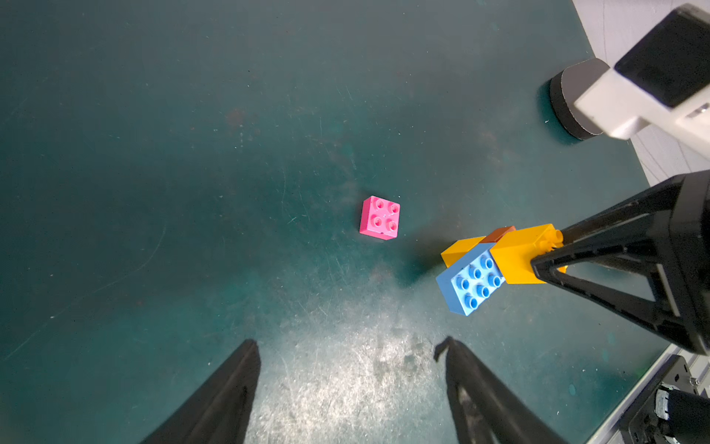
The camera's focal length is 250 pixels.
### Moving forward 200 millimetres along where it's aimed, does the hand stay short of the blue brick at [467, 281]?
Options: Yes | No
No

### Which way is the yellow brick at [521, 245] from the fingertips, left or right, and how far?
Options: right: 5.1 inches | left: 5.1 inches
right: 5.1 inches

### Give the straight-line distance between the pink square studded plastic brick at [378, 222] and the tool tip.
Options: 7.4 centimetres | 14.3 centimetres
14.3 centimetres

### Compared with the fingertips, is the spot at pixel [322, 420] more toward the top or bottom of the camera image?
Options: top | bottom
bottom

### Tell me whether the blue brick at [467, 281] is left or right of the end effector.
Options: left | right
right

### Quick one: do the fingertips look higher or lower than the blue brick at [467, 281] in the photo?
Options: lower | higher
lower

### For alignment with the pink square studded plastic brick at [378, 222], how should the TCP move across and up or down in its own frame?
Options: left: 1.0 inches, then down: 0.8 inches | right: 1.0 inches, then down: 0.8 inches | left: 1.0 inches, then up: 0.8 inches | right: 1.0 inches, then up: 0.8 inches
right: 1.0 inches, then down: 0.8 inches

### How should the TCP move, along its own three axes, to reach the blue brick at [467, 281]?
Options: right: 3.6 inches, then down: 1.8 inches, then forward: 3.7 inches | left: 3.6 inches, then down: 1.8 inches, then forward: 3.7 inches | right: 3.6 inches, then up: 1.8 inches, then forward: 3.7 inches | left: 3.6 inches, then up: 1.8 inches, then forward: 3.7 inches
right: 3.6 inches, then down: 1.8 inches, then forward: 3.7 inches

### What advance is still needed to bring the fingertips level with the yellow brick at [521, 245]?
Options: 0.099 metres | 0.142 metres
0.099 metres

